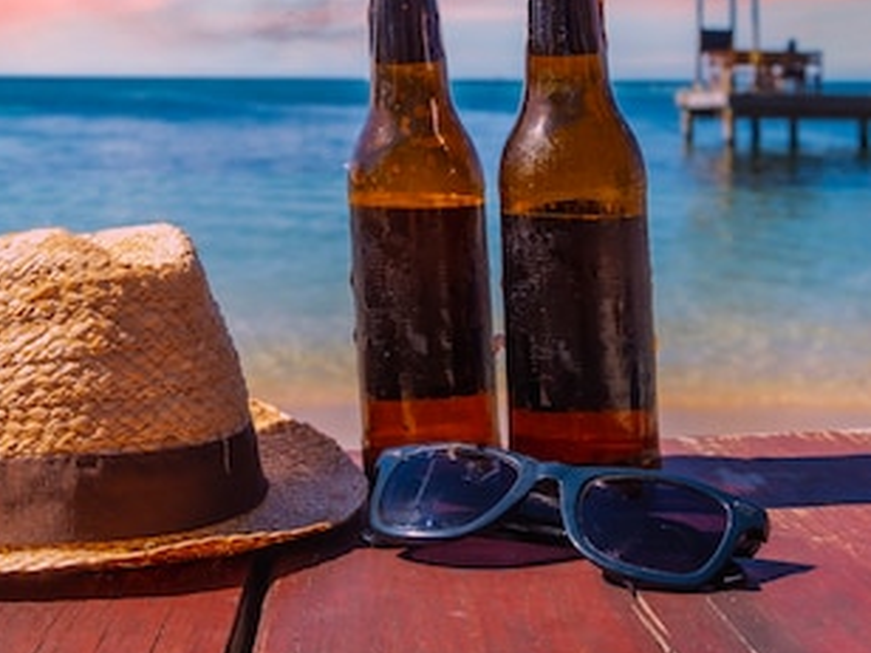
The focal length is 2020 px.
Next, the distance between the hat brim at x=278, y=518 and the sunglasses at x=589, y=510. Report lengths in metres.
0.124m
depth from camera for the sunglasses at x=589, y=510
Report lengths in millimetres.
787mm
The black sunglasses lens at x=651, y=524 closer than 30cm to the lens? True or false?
false
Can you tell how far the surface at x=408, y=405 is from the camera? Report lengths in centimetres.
87.3cm
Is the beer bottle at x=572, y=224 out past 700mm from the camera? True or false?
true
